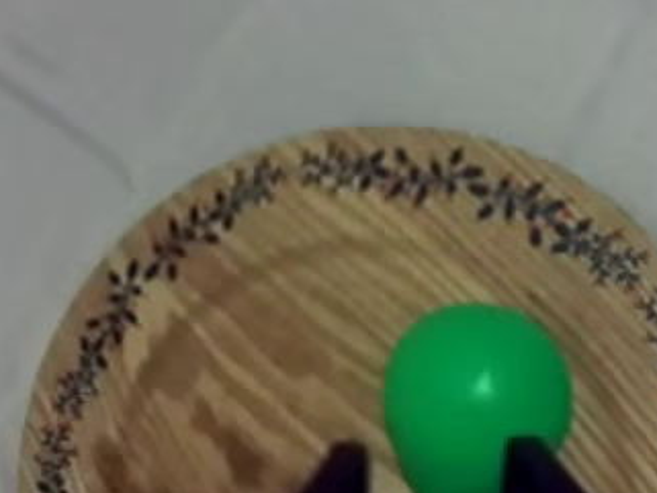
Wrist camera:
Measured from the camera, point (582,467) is 28.5cm away.
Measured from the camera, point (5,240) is 40.2cm away.
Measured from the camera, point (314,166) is 34.8cm away.
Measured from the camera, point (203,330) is 34.9cm away.
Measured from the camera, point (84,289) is 36.6cm away.
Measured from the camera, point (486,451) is 24.6cm away.
